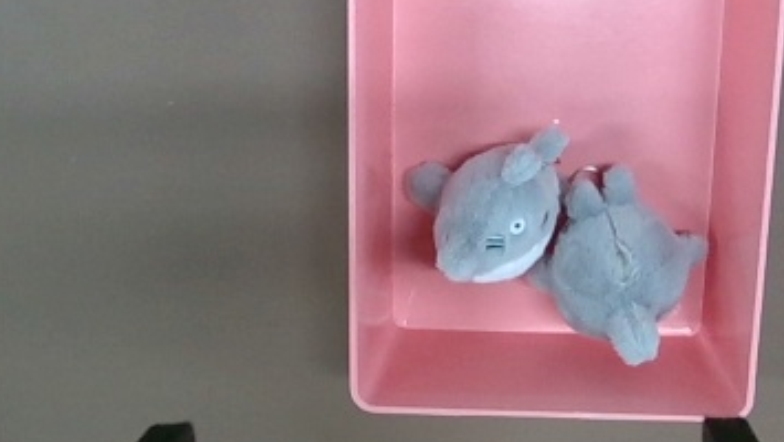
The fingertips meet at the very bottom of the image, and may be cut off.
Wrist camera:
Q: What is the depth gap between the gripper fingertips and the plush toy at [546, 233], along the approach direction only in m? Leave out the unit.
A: 0.365
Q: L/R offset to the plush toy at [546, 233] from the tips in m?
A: right by 0.039
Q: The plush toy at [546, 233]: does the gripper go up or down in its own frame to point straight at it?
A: down
